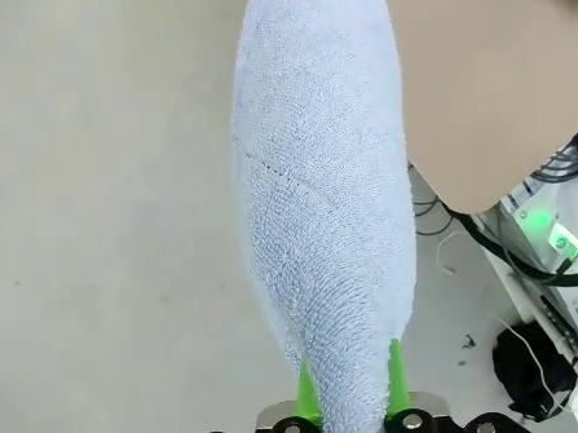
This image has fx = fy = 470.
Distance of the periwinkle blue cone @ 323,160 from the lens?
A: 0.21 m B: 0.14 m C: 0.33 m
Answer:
B
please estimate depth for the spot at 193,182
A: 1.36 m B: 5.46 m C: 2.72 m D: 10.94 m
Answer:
A
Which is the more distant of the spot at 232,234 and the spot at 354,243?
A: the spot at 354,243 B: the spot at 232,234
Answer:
B
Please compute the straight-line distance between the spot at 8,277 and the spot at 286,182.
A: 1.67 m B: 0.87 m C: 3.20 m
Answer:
A
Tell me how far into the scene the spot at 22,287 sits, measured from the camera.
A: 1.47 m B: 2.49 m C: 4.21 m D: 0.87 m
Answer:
A
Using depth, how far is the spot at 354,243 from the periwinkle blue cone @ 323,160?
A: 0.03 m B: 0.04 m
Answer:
A
